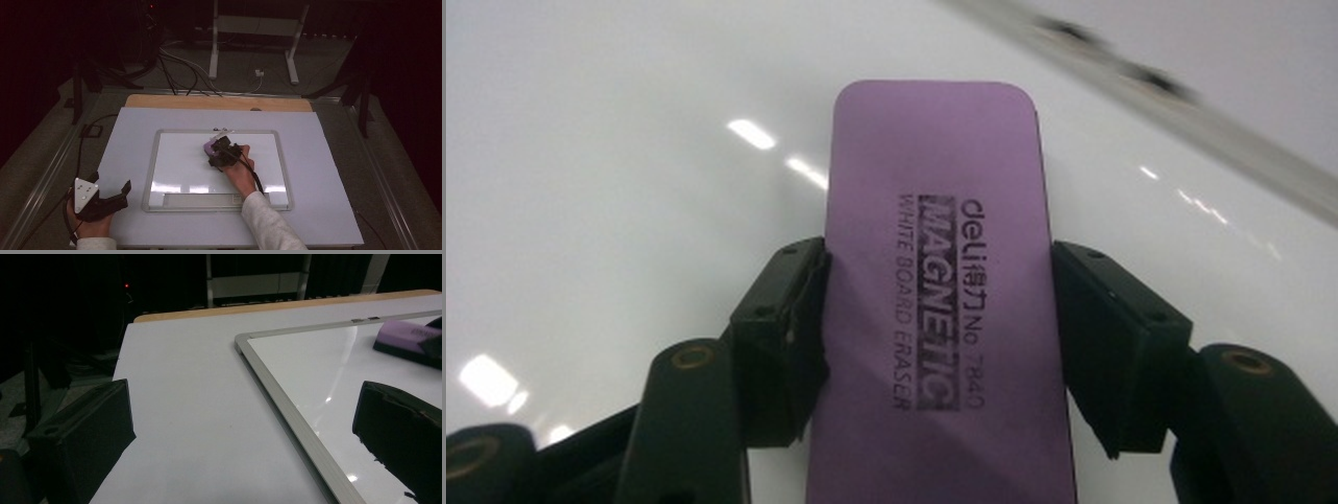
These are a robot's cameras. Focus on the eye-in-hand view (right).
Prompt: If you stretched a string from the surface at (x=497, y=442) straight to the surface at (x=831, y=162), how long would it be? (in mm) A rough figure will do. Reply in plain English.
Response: The distance separating the surface at (x=497, y=442) and the surface at (x=831, y=162) is roughly 68 millimeters.

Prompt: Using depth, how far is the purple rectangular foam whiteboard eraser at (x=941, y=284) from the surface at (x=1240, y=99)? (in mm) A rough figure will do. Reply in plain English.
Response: The vector from the purple rectangular foam whiteboard eraser at (x=941, y=284) to the surface at (x=1240, y=99) has a length of 161 millimeters.

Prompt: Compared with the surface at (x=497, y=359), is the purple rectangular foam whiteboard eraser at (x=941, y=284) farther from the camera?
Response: No

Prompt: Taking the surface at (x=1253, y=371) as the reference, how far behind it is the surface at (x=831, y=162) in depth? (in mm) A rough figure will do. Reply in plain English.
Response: The surface at (x=831, y=162) is more remote from the camera than the surface at (x=1253, y=371) by 34 millimeters.

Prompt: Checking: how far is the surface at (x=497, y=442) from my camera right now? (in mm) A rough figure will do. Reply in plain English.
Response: The surface at (x=497, y=442) is at a depth of 51 millimeters.

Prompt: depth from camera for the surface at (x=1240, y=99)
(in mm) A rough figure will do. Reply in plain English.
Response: As far as I can tell, the surface at (x=1240, y=99) is 171 millimeters from the camera.

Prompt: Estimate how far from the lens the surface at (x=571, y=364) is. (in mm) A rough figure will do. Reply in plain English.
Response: Looking through the camera, the surface at (x=571, y=364) is about 113 millimeters away.

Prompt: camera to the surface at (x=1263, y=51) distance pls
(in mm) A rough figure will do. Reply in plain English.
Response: In this image, the depth of the surface at (x=1263, y=51) is roughly 181 millimeters.

